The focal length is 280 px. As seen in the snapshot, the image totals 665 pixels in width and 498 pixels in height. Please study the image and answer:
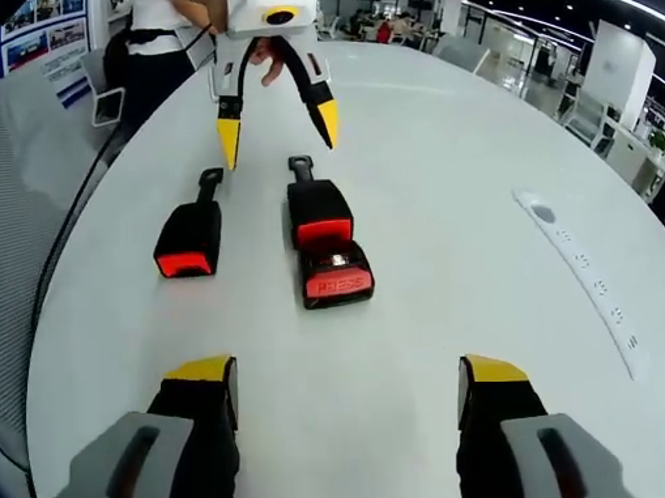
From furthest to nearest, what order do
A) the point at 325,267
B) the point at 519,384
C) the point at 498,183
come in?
the point at 498,183 → the point at 325,267 → the point at 519,384

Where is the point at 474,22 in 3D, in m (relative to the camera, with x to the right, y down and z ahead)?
(2.824, -4.482, 3.560)

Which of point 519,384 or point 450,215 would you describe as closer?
point 519,384

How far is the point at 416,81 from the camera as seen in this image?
66.2 cm

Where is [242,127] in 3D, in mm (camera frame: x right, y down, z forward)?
(-145, -194, 398)

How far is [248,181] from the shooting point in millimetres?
297

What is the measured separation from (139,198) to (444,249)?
347 millimetres

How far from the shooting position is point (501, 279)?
0.219 meters

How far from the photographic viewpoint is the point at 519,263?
0.233 meters

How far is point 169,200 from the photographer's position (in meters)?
0.271

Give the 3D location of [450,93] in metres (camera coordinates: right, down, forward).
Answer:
(0.320, -0.422, 0.620)

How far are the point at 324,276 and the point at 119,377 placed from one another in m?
0.174

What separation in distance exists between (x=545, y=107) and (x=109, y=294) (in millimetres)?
5177

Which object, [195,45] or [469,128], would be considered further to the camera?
[195,45]

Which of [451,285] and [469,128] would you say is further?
[469,128]

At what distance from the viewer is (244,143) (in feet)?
1.183

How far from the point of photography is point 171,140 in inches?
14.77

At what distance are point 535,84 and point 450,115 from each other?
508.9 cm

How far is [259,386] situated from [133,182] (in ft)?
1.039

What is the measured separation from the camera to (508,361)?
0.548 feet

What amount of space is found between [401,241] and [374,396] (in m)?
0.139

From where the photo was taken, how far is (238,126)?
0.743 feet

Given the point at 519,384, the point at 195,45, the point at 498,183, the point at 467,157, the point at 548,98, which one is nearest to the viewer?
the point at 519,384
